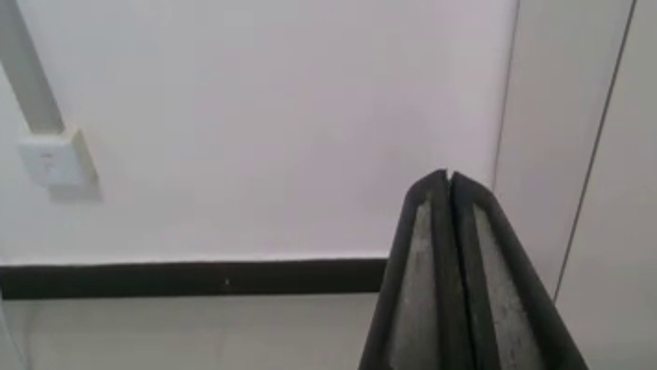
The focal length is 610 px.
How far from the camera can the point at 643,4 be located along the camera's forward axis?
1.397 feet

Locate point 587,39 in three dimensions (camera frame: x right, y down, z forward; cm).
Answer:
(22.6, -12.7, 50.5)

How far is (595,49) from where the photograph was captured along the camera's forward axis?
0.49 meters

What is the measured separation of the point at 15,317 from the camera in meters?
1.00

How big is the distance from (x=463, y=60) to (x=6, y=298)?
31.82 inches

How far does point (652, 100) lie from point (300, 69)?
0.45 m

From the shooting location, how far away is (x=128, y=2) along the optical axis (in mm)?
752

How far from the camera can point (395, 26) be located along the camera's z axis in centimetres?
75.5

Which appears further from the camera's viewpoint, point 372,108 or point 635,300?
point 372,108

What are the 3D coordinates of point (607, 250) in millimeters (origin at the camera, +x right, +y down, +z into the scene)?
(285, 67, 578)

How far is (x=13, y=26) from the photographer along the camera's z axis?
76.1 centimetres

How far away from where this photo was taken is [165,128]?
2.765ft

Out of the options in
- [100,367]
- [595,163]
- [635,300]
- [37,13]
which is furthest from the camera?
[100,367]

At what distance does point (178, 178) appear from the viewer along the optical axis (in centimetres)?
88.8

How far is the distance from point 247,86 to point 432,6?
0.26 meters

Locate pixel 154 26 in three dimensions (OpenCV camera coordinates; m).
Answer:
(-0.210, -0.192, 0.766)

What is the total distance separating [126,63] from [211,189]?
0.682 feet

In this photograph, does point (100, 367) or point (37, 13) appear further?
point (100, 367)

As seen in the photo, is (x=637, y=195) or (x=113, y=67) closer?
(x=637, y=195)

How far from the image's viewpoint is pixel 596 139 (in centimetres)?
49.8

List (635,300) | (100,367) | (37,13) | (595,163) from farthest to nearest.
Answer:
1. (100,367)
2. (37,13)
3. (635,300)
4. (595,163)

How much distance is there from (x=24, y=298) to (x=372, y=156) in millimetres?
612

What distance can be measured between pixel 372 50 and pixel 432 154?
0.18 meters
